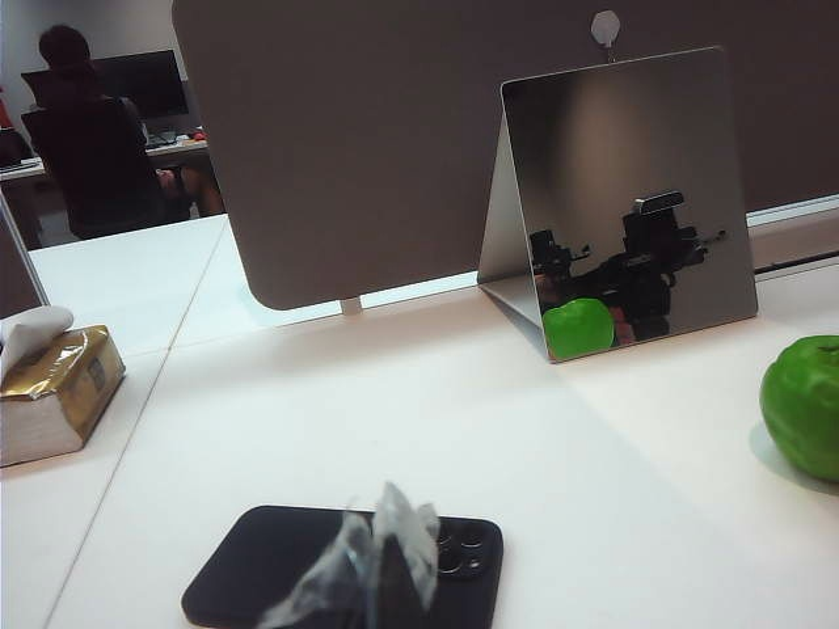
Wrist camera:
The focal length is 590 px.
How much left-right adjustment before the fingers are lined up with the black phone?
Maybe 0.08 m to the left.
Is the target, the green apple, left or right of where the fingers are?
Going by the photo, right.
how far forward along the gripper's pointing direction is the green apple relative to the finger tips
0.19 m in the pointing direction.
